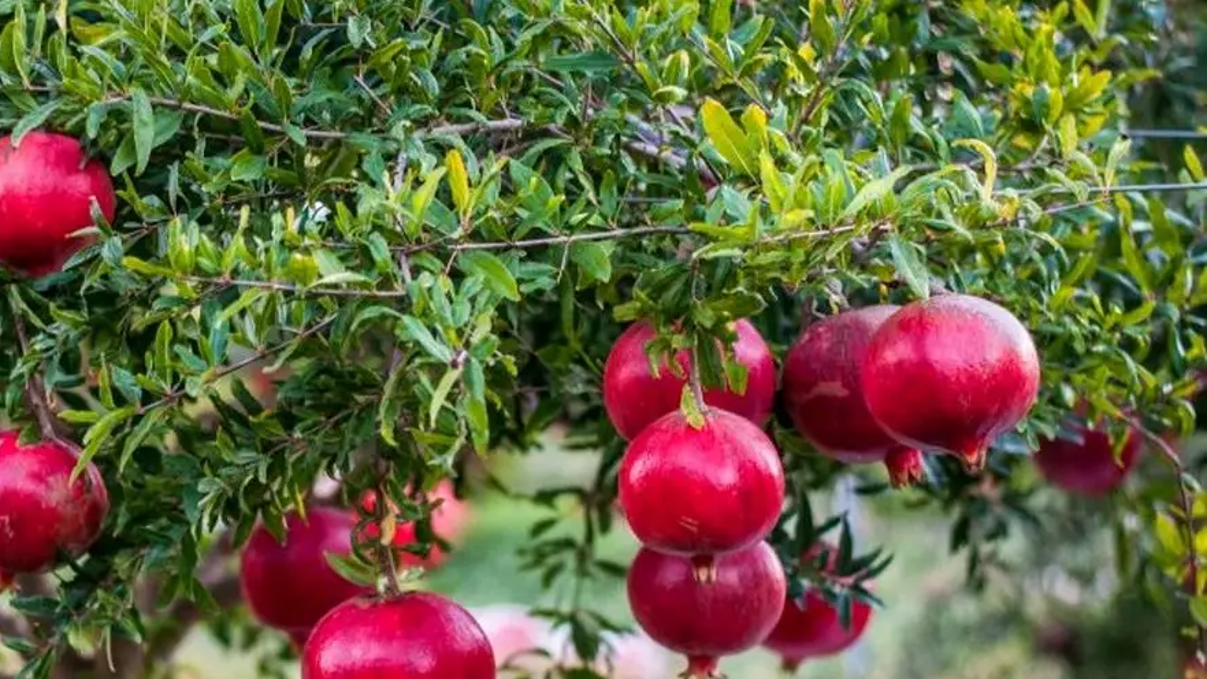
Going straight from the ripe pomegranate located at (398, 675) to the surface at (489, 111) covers 0.3m.
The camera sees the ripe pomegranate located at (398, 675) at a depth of 1.3m.
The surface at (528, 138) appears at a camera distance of 1.3m.
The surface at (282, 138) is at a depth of 1.3m.
